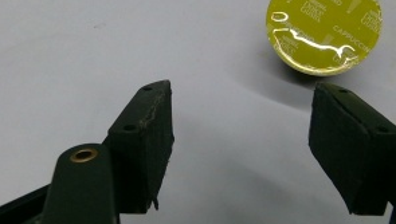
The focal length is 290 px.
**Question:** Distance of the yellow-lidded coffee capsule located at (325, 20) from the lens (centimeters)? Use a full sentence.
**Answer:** Seen from the camera, the yellow-lidded coffee capsule located at (325, 20) lies at a depth of 13.0 centimetres.

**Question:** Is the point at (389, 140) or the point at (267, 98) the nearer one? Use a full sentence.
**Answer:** Of the point at (389, 140) and the point at (267, 98), the one in front from the camera's view is the point at (389, 140).

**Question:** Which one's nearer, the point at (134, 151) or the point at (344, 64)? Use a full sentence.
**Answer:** Comparing the point at (134, 151) with the point at (344, 64), the nearer to the camera is the point at (134, 151).

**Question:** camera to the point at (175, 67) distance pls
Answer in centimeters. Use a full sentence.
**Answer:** Measured from the camera, the point at (175, 67) is 17.2 centimetres away.

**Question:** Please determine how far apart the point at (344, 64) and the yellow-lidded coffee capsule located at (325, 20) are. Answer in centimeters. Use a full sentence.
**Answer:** The direct distance between the point at (344, 64) and the yellow-lidded coffee capsule located at (325, 20) works out to 2.3 centimetres.

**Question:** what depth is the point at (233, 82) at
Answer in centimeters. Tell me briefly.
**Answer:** The point at (233, 82) sits 16.2 centimetres from the camera.

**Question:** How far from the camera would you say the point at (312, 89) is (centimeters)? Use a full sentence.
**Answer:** The camera is separated from the point at (312, 89) by 15.6 centimetres.

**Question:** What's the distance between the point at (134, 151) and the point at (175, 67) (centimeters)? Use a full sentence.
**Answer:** The vector from the point at (134, 151) to the point at (175, 67) has a length of 10.7 centimetres.

